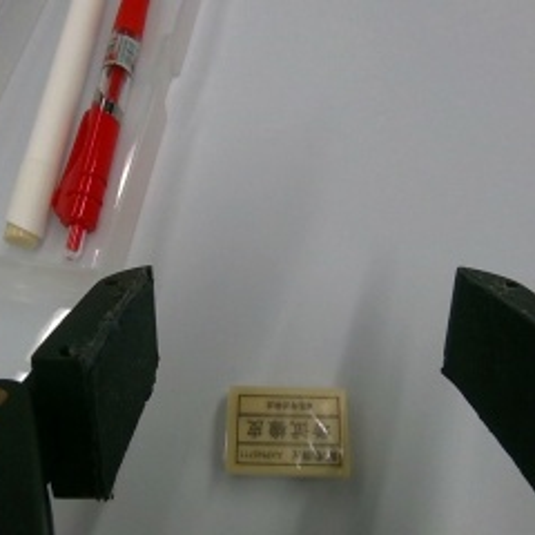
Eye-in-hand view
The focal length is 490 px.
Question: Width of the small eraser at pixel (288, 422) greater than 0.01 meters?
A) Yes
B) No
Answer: A

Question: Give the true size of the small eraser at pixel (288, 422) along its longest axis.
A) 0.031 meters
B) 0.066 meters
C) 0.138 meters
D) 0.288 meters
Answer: A

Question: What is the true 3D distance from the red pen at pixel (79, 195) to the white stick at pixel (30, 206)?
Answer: 0.016 meters

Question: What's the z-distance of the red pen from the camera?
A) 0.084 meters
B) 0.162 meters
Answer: B

